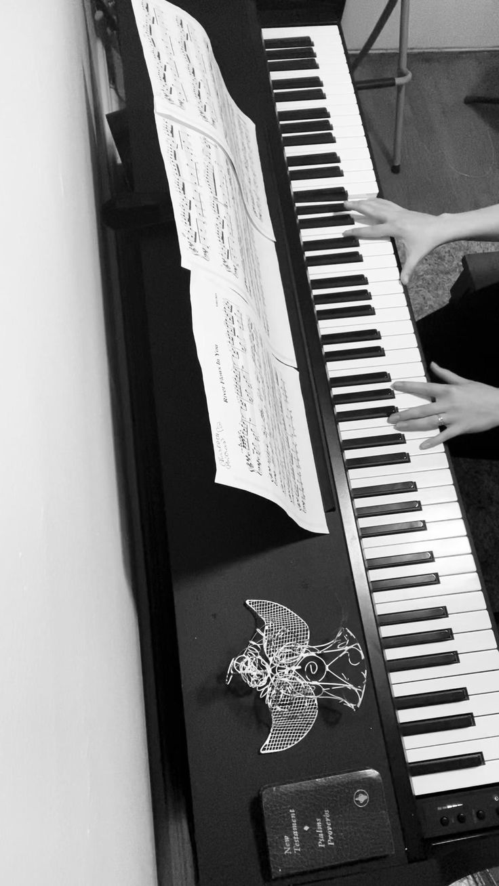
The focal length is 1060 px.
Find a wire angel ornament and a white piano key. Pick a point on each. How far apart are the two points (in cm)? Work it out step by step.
Wire angel ornament: at (297, 672), depth ≈ 114.9 cm
White piano key: at (447, 588), depth ≈ 131.1 cm
Difference across the image ≈ 20.5 cm
Depth difference = 131.1 - 114.9 = 16.2 cm
Straight-line distance = √(difference across the image² + depth difference²) = √(20.5² + 16.2²) = 26.1 cm
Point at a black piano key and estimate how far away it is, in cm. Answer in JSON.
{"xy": [446, 764], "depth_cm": 119.3}
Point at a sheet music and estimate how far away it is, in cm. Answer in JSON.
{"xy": [253, 405], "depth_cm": 110.8}
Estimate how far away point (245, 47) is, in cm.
154.5
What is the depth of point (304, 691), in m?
1.142
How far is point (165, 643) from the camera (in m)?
1.145
